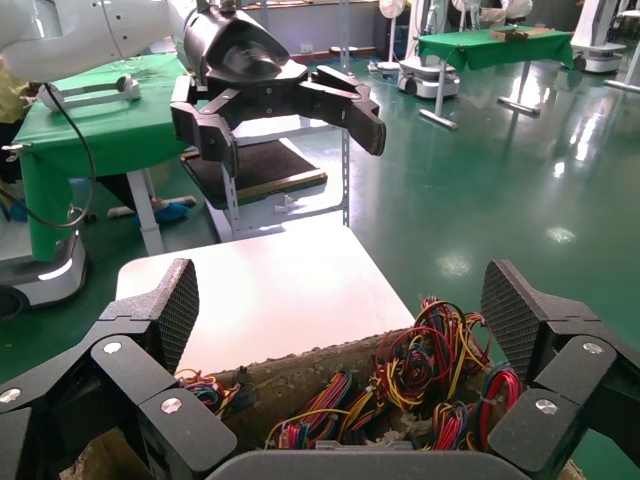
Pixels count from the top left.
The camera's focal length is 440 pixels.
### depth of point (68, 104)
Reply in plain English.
Along the camera's viewing axis, point (68, 104) is 4.9 ft out.

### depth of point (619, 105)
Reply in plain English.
Along the camera's viewing axis, point (619, 105) is 12.6 ft out.

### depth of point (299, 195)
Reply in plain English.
Along the camera's viewing axis, point (299, 195) is 6.2 ft out.

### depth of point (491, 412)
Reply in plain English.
Along the camera's viewing axis, point (491, 412) is 1.3 ft out.

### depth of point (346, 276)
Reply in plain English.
Along the camera's viewing axis, point (346, 276) is 3.3 ft out.

